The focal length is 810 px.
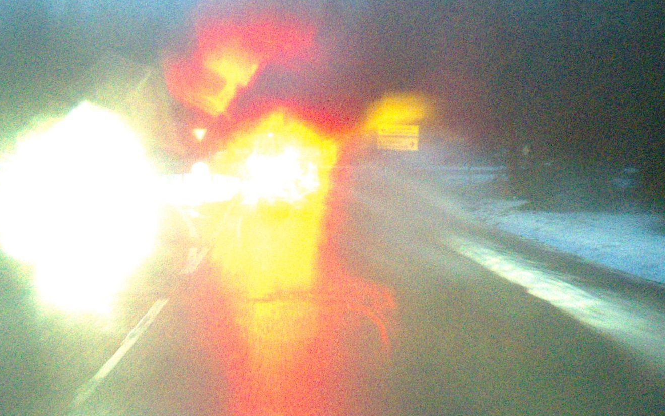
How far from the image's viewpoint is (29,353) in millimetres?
6592

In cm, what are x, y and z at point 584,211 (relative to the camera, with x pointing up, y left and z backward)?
(-10, -754, -2443)

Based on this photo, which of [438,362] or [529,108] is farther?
[529,108]

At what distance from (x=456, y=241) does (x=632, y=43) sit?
8.41m

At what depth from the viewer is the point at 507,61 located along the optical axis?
34015 millimetres

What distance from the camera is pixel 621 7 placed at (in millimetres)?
23019

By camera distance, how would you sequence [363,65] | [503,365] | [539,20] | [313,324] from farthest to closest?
[363,65]
[539,20]
[313,324]
[503,365]

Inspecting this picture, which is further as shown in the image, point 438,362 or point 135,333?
point 135,333

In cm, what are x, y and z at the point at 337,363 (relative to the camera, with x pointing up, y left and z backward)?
(-117, -3, -649)

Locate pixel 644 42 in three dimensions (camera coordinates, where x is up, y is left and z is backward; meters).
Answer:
(4.01, -7.95, -20.72)

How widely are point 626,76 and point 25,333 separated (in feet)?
56.5

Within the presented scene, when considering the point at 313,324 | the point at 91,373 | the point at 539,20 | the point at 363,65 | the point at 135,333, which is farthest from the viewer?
the point at 363,65

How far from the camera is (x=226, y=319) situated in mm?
8056

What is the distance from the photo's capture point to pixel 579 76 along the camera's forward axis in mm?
24590

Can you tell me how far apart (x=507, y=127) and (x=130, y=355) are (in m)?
24.7

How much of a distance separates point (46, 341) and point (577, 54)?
58.8 ft

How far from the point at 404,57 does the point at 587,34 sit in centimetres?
2104

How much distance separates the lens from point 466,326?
7981 millimetres

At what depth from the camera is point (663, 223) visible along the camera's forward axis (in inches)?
808

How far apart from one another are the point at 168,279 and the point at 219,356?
450 cm

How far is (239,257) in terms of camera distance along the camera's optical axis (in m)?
13.1

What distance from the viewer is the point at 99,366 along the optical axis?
621 centimetres

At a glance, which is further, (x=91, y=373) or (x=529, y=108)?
(x=529, y=108)
